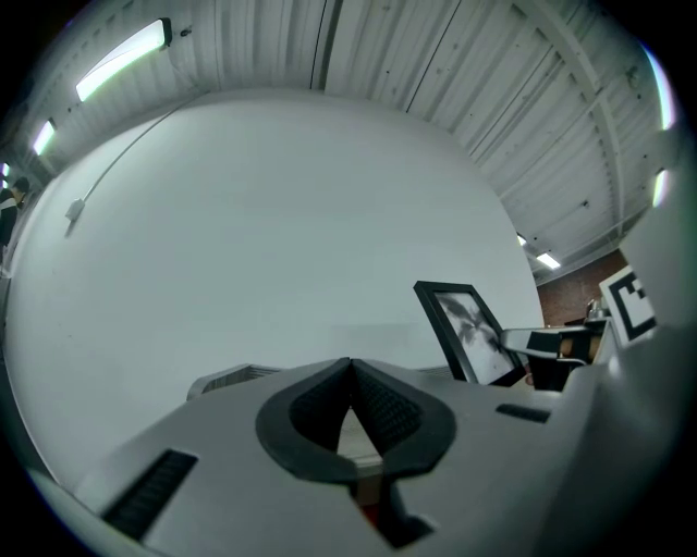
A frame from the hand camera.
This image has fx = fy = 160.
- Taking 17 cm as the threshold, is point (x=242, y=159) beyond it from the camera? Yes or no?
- yes
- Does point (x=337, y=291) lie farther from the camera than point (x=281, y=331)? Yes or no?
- yes
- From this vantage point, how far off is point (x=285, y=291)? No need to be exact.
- About 25 cm from the camera.
